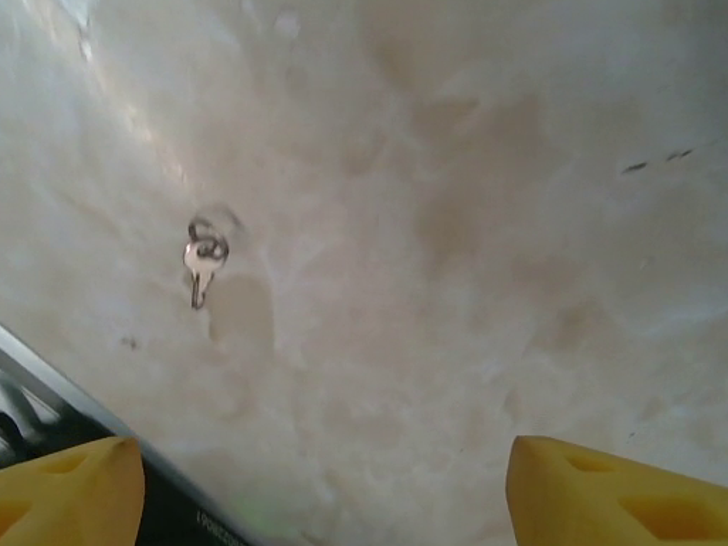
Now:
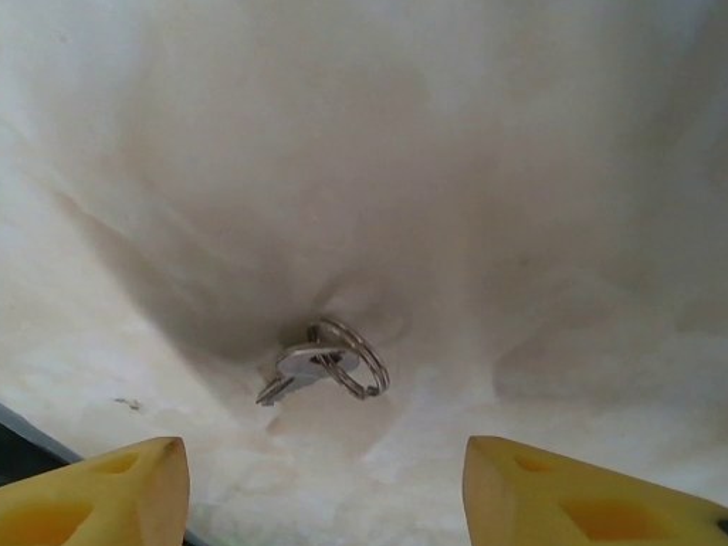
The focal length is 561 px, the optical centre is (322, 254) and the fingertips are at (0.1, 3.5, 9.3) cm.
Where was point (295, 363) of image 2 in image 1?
[191, 258]
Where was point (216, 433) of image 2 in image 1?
[186, 352]
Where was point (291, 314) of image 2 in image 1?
[180, 227]
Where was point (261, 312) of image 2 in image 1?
[169, 234]
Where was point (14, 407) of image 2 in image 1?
[69, 373]
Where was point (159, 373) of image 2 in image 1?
[137, 305]
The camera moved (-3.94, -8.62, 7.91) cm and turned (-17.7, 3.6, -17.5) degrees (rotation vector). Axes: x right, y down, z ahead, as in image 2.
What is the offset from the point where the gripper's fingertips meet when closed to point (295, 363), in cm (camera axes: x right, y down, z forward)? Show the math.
Match in image 1: (191, 258)
Lens distortion: small
Corrected for the turn = (191, 258) rotated by (17.7, -3.6, 17.5) degrees = (178, 31)
Shift in y = 31 - 363 = -332 px
Pixels from centre = 31 - 254 = -223 px
Depth = (focal length * move down - pixels from centre * move ahead) / shift = (561 * (-8.62) - (-223) * 7.91) / (-332) = (-4835.82 - (-1763.93)) / (-332) = -3071.89 / (-332) = 9.3 cm
Right of the camera = (x - centre x) * depth / focal length = (295 - 322) * 9.3 / 561 = -0.4 cm
Down from the camera = (y - centre y) * depth / focal length = (363 - 254) * 9.3 / 561 = 1.8 cm
Offset = (right, down, depth) - fingertips = (-0.4, 1.8, 9.3) - (0.1, 3.5, 9.3) = (-0.5, -1.7, 0.0) cm
Between the fingers? maybe
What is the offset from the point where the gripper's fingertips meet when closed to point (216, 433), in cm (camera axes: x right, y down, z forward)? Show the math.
Match in image 1: (186, 352)
Lens distortion: small
Corrected for the turn = (186, 352) rotated by (17.7, -3.6, 17.5) degrees = (150, 128)
Shift in y = 128 - 433 = -305 px
Pixels from centre = 128 - 254 = -126 px
Depth = (focal length * move down - pixels from centre * move ahead) / shift = (561 * (-8.62) - (-126) * 7.91) / (-305) = (-4835.82 - (-996.66)) / (-305) = -3839.16 / (-305) = 12.6 cm
Right of the camera = (x - centre x) * depth / focal length = (216 - 322) * 12.6 / 561 = -2.4 cm
Down from the camera = (y - centre y) * depth / focal length = (433 - 254) * 12.6 / 561 = 4.0 cm
Offset = (right, down, depth) - fingertips = (-2.4, 4.0, 12.6) - (0.1, 3.5, 9.3) = (-2.5, 0.5, 3.3) cm
Between the fingers? no
